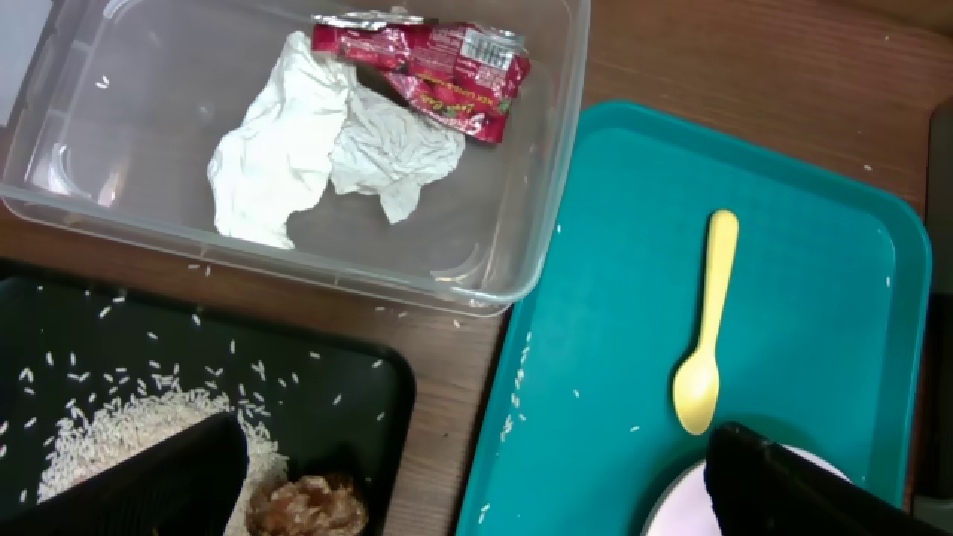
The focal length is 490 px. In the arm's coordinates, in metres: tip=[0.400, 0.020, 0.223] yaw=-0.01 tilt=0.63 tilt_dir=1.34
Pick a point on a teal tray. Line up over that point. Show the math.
Teal tray: pixel (626, 268)
Spot straight below the gripper: (420, 373)
Offset right in the picture ≈ 0.143 m
Offset up in the picture ≈ 0.073 m
Picture right, in the arm's axes = (cos(yaw), sin(yaw)) = (cos(-0.01), sin(-0.01)) = (1.000, -0.010)
Picture up, in the arm's axes = (-sin(yaw), cos(yaw)) = (0.010, 1.000)
Move = offset right × picture right + offset up × picture up = 0.143 × (1.000, -0.010) + 0.073 × (0.010, 1.000) = (0.144, 0.072) m
Target = tip + move = (0.400, 0.020) + (0.144, 0.072) = (0.544, 0.092) m
Length of the move = √(0.144² + 0.072²) = 0.161 m
Already lined up (within 0.02 m)? 0.161 ≥ 0.02, so no
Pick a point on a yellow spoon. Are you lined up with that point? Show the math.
Yellow spoon: pixel (705, 344)
Spot straight below the gripper: (420, 373)
Offset right in the picture ≈ 0.194 m
Offset up in the picture ≈ 0.020 m
Picture right, in the arm's axes = (cos(yaw), sin(yaw)) = (cos(-0.01), sin(-0.01)) = (1.000, -0.010)
Picture up, in the arm's axes = (-sin(yaw), cos(yaw)) = (0.010, 1.000)
Move = offset right × picture right + offset up × picture up = 0.194 × (1.000, -0.010) + 0.020 × (0.010, 1.000) = (0.194, 0.018) m
Target = tip + move = (0.400, 0.020) + (0.194, 0.018) = (0.594, 0.038) m
Length of the move = √(0.194² + 0.018²) = 0.195 m
Lined up (within 0.02 m)? 0.195 ≥ 0.02, so no
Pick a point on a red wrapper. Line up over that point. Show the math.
Red wrapper: pixel (432, 60)
Spot straight below the gripper: (420, 373)
Offset right in the picture ≈ 0.000 m
Offset up in the picture ≈ 0.199 m
Picture right, in the arm's axes = (cos(yaw), sin(yaw)) = (cos(-0.01), sin(-0.01)) = (1.000, -0.010)
Picture up, in the arm's axes = (-sin(yaw), cos(yaw)) = (0.010, 1.000)
Move = offset right × picture right + offset up × picture up = 0.000 × (1.000, -0.010) + 0.199 × (0.010, 1.000) = (0.002, 0.199) m
Target = tip + move = (0.400, 0.020) + (0.002, 0.199) = (0.402, 0.219) m
Length of the move = √(0.002² + 0.199²) = 0.199 m
Already lined up (within 0.02 m)? 0.199 ≥ 0.02, so no
